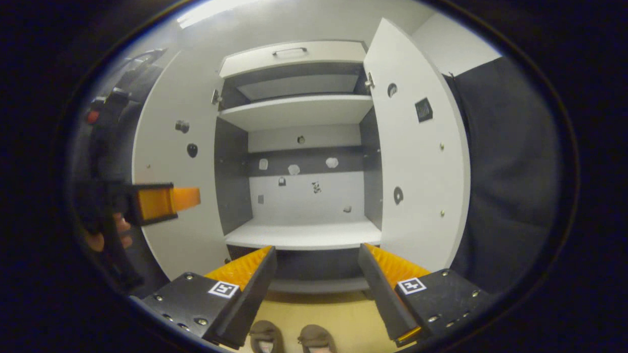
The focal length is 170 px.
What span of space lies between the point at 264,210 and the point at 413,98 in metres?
0.709

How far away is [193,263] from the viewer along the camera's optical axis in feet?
0.790

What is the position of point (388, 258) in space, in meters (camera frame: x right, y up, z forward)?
(0.060, -0.074, 0.105)

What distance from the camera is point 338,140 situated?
680 mm

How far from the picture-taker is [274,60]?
1.236 feet

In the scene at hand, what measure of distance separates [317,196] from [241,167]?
0.349m

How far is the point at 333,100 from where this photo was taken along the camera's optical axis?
403mm

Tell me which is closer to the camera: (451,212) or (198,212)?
(451,212)

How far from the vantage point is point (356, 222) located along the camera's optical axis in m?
0.600

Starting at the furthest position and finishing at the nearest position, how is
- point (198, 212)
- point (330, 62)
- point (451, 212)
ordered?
point (330, 62)
point (198, 212)
point (451, 212)

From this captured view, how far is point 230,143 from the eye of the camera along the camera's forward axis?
20.72 inches

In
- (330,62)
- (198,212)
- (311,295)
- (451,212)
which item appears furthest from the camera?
(311,295)

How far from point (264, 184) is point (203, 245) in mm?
428

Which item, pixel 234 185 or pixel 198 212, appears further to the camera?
pixel 234 185

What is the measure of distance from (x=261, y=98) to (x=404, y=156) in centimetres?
68.1

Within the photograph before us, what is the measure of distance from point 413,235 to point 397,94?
0.300 meters

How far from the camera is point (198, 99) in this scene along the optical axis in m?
0.298

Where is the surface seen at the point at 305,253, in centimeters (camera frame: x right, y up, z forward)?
(-3.6, -38.3, 63.7)

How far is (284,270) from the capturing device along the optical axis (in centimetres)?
51.5

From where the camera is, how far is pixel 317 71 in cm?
43.7

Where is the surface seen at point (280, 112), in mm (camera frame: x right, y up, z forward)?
(-107, 233, 477)

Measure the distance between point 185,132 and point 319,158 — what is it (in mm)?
522

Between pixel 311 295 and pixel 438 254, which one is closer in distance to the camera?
pixel 438 254
